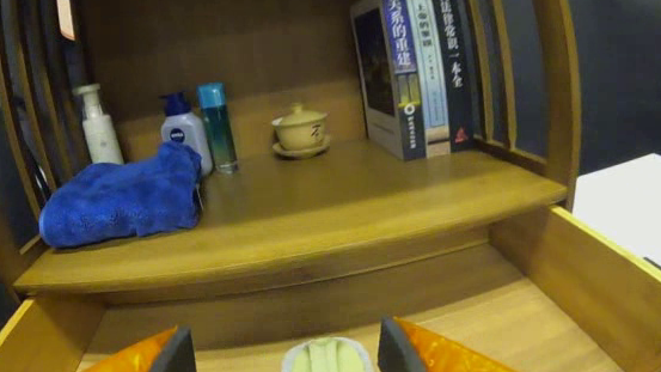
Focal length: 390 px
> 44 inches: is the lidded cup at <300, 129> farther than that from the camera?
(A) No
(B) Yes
(A)
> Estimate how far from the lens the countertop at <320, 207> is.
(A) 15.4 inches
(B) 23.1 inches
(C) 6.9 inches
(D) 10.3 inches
(A)
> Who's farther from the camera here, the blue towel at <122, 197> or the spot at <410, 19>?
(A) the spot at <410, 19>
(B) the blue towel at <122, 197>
(A)
